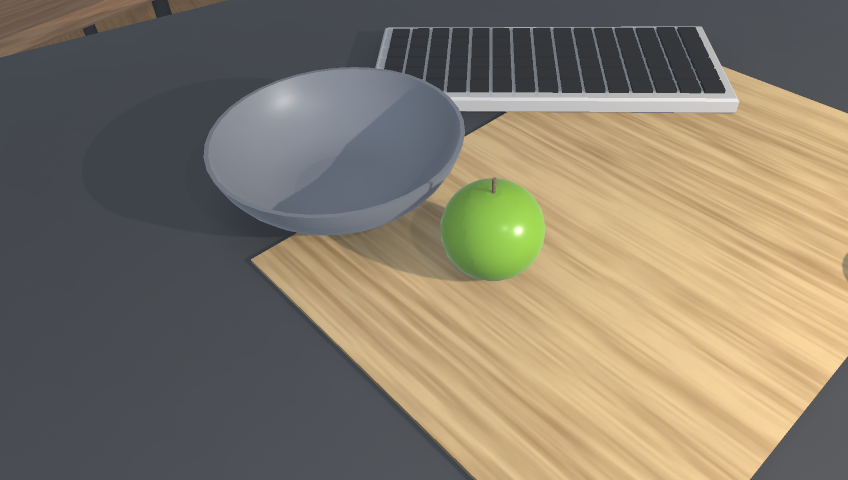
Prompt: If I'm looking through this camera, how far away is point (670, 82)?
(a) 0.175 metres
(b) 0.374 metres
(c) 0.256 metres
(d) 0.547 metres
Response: (d)

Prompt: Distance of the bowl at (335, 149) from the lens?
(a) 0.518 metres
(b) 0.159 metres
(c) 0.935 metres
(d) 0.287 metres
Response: (a)

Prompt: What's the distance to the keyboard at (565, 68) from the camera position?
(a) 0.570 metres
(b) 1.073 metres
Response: (a)

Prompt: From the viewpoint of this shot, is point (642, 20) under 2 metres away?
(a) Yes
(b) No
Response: (a)

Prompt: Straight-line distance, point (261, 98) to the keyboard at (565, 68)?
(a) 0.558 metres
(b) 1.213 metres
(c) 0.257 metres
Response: (c)

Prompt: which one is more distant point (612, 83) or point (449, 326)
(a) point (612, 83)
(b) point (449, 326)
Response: (a)

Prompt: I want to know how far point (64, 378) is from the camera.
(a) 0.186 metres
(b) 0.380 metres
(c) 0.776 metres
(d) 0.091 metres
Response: (b)

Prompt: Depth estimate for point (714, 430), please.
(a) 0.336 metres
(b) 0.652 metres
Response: (a)

